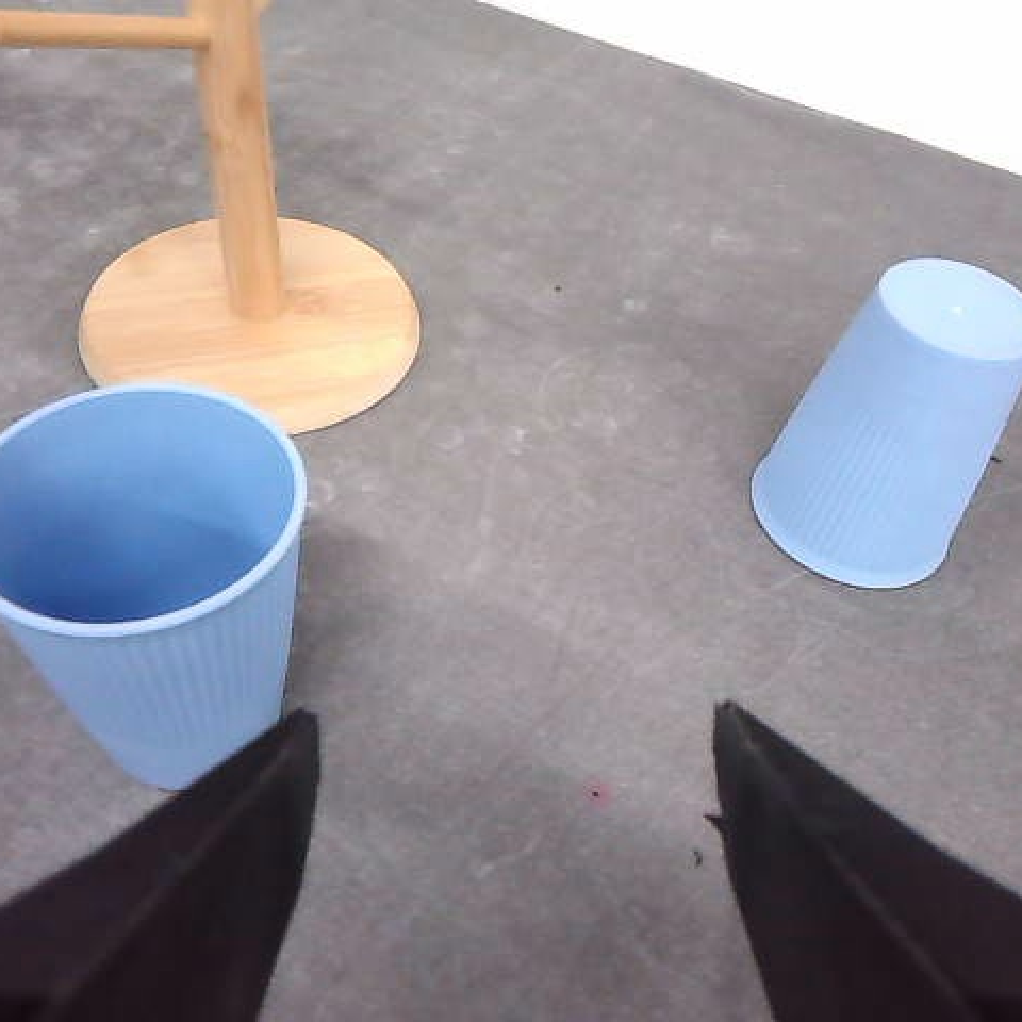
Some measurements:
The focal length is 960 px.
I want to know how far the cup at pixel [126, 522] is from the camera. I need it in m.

0.292 m

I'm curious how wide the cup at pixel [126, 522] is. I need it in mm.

82 mm

